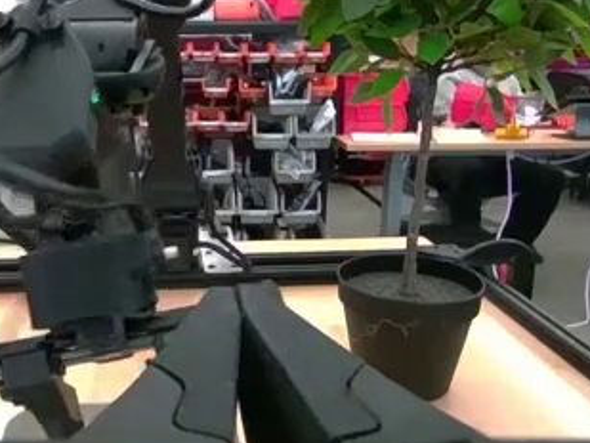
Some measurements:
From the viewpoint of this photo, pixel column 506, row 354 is 0.636 metres away.
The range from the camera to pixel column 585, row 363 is 0.608 metres.
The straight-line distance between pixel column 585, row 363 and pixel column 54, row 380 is 0.495 metres.
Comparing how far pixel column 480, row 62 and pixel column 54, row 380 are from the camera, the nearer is pixel column 54, row 380.
